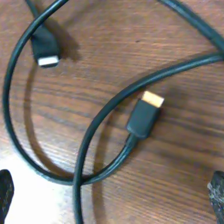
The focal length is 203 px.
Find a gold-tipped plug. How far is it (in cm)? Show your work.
Location: (146, 112)
Edges: (135, 135), (153, 93)
Span in the image = sqrt((153 - 135)^2 + (135 - 93)^2) = 46 px
Actual span ≈ 2.8 cm
Distance = focal length * actual span / span in the image = 203 * 2.8 / 46 = 12.4 cm
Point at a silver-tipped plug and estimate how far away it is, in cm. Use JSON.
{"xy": [44, 51], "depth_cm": 15.5}
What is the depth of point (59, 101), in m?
0.16
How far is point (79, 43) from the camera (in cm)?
16.4
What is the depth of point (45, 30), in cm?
16.4
